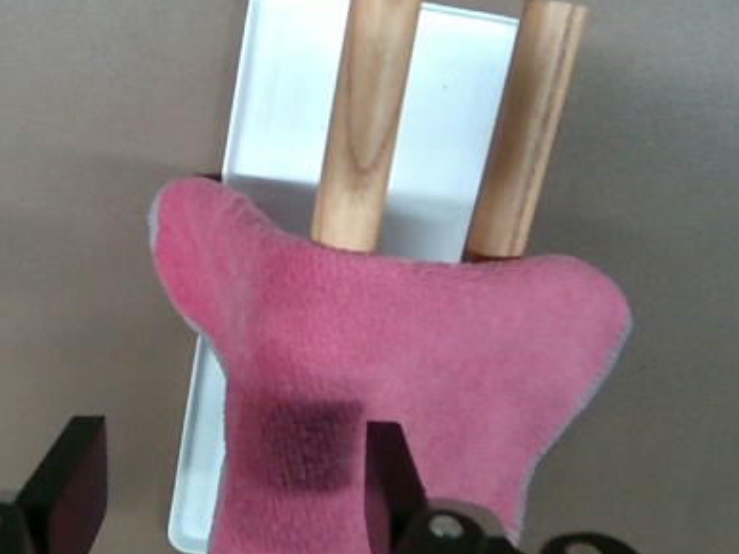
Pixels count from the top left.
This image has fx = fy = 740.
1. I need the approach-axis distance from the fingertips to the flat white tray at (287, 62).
11.2 cm
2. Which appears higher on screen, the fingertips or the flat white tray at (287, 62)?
The flat white tray at (287, 62)
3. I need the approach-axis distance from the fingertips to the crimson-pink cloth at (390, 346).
0.6 cm
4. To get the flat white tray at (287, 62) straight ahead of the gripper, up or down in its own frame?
Up
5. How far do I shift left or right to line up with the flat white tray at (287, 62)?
Right: 1.2 cm
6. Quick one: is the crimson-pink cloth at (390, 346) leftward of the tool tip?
No
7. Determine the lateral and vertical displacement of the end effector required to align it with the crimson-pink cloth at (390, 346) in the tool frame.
Right: 3.5 cm; up: 2.9 cm
